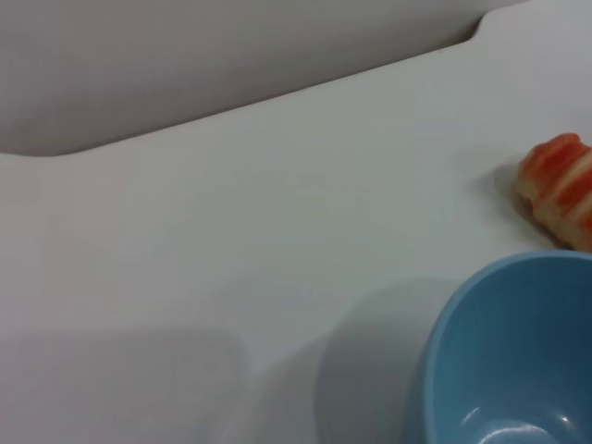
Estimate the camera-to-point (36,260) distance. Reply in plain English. Looking through the camera, point (36,260) is about 0.245 meters away.
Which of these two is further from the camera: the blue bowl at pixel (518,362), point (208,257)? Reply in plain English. Of the pair the blue bowl at pixel (518,362) and point (208,257), the one farther out is point (208,257).
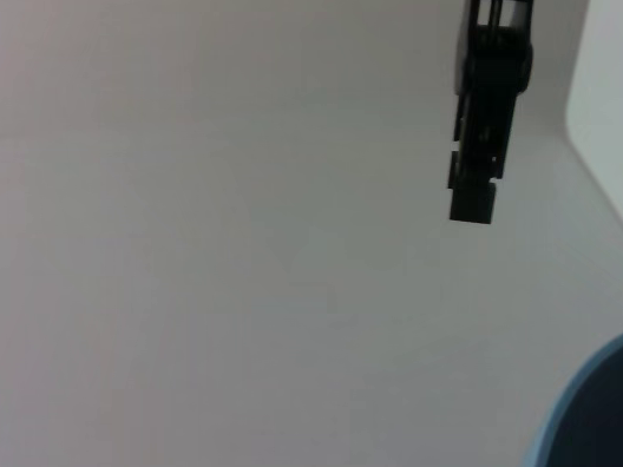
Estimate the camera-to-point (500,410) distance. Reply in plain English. Looking through the camera, point (500,410) is about 0.502 meters away.
